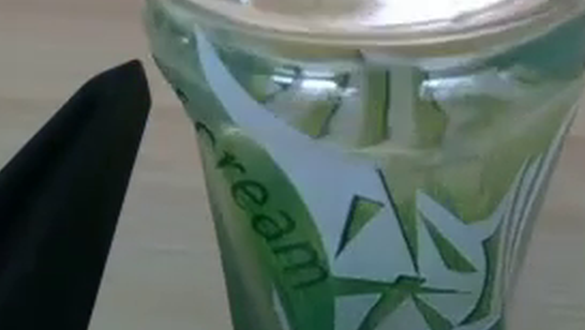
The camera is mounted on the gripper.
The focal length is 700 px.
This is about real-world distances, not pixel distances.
**Estimate the distance that separates pixel column 136, row 48 and pixel column 106, row 138. A rough figure will do. Say it as you would aloud.**
thirty centimetres

**Give me the depth of pixel column 41, row 174. A rough figure will do. Say it as you would aloud.**
ten centimetres

**Which object, pixel column 63, row 5 or pixel column 106, row 138, has more distance to the camera?**
pixel column 63, row 5

**How far from the camera would you say pixel column 31, row 11 is? A rough figure will do. Say it as you would aloud.**
forty-four centimetres

**How far is pixel column 573, row 211 from me, looking through this camera? A rough figure will do. Say it as you would aloud.**
twenty-six centimetres

